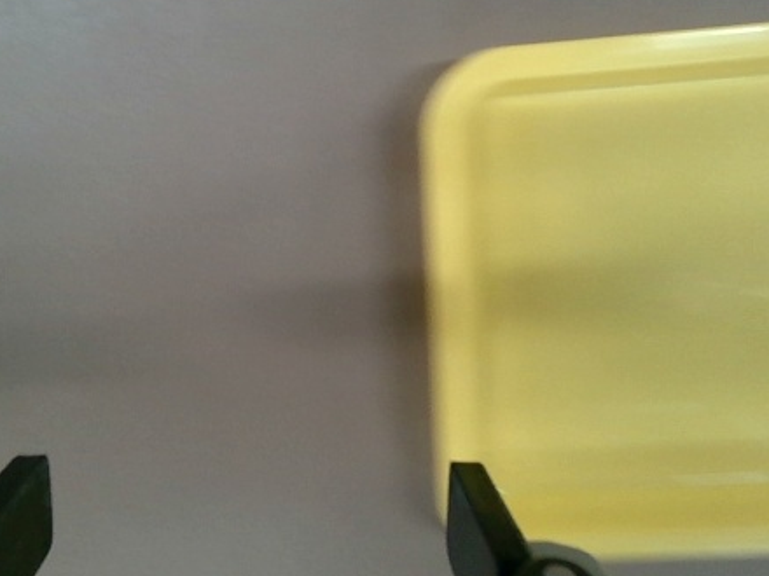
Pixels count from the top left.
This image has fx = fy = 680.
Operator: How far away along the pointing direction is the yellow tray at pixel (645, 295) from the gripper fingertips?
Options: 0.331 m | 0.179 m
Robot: 0.179 m
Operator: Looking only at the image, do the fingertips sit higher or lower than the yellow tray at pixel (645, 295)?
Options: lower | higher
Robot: lower
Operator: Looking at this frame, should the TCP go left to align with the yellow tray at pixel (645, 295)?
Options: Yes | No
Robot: No
